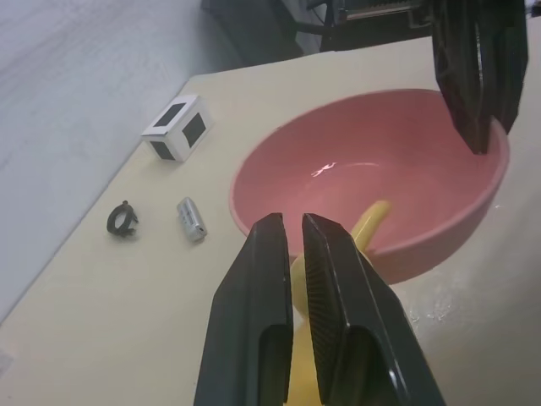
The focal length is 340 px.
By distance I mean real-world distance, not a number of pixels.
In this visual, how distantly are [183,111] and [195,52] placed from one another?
0.341 m

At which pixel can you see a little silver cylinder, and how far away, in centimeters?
[192, 218], 43.4 centimeters

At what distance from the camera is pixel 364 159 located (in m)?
0.221

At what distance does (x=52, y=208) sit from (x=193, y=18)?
0.570 metres

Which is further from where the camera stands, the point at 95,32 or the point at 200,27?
the point at 200,27

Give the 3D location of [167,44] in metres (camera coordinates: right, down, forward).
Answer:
(-0.241, -0.375, 0.774)

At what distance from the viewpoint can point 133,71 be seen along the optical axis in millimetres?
699

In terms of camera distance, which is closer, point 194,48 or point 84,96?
point 84,96

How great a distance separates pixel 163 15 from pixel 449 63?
785 mm

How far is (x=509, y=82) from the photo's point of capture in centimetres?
14.2

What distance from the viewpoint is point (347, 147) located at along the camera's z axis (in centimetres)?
22.4

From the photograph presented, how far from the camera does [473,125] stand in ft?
0.484

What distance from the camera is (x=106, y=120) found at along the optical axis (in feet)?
2.129

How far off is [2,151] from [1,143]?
0.013m

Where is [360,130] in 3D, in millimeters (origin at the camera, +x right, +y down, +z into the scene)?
(59, -48, 218)

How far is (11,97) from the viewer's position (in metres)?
0.517

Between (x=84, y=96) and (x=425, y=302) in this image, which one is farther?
(x=84, y=96)

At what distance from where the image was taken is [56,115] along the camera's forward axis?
573mm
